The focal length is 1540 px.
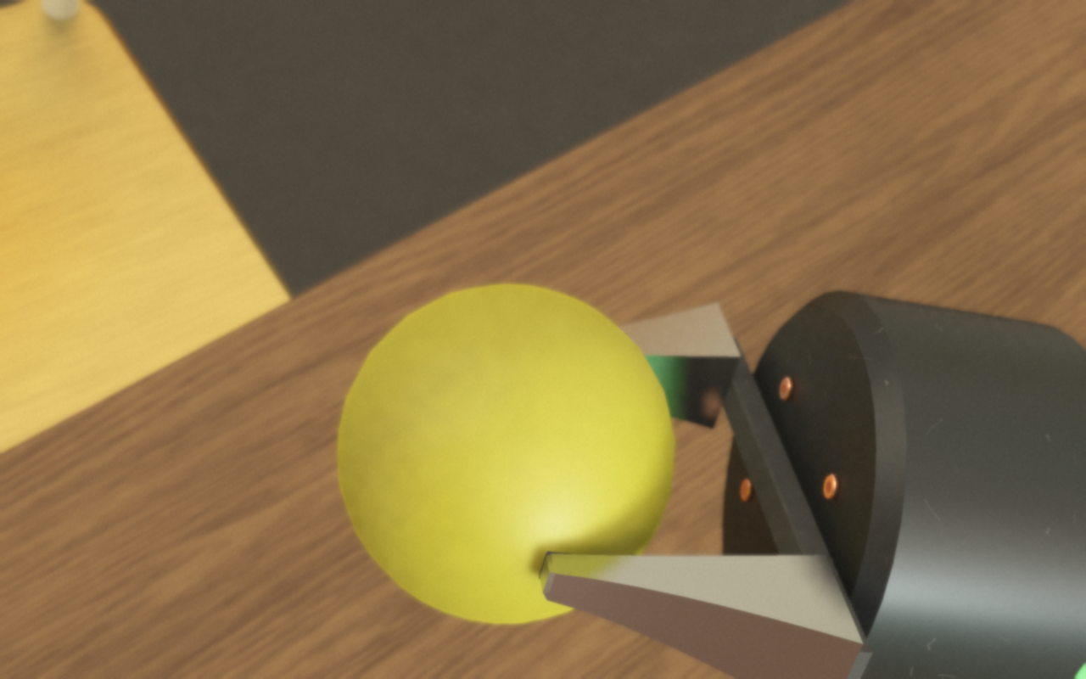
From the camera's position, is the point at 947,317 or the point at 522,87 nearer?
the point at 947,317

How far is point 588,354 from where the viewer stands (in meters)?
0.283

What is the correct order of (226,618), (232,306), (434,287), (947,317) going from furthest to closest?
(232,306) > (434,287) > (226,618) > (947,317)

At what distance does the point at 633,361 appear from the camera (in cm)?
29.1

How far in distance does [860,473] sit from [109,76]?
1.042 metres

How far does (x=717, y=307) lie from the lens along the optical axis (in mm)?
358

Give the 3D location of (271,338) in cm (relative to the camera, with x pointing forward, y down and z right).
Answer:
(59.8, -0.1, -10.6)

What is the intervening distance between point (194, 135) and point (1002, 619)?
5.216 feet

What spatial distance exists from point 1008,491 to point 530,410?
0.296 feet

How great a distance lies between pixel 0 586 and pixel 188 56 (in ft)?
4.561

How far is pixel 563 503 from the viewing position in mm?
274

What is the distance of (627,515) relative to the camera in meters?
0.283

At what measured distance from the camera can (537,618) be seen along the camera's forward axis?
0.293 meters

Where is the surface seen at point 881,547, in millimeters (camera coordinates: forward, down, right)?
(280, 38, 62)

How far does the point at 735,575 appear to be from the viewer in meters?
0.277

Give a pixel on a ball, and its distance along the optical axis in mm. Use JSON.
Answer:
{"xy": [502, 448], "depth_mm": 271}

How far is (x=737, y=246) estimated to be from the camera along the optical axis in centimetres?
67.8

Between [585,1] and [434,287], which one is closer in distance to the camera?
[434,287]
